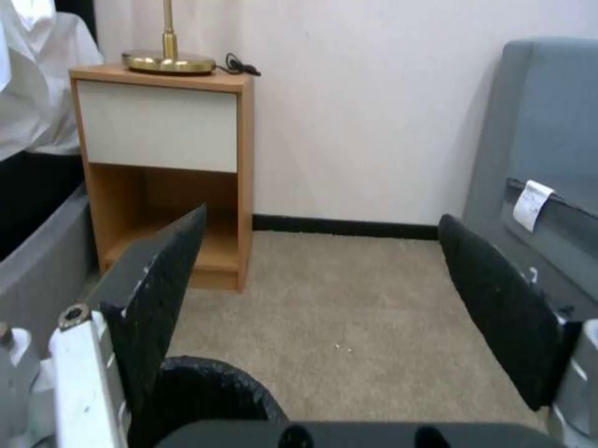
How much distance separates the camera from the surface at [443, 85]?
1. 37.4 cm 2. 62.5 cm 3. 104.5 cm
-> 3. 104.5 cm
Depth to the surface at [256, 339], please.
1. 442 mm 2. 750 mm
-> 2. 750 mm
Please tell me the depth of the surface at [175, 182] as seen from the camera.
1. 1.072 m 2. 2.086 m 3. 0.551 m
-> 1. 1.072 m
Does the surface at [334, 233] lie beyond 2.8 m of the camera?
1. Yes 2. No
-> 2. No
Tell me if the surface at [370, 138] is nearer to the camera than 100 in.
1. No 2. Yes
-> 2. Yes
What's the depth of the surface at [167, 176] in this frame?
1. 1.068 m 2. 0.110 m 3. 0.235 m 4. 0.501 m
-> 1. 1.068 m
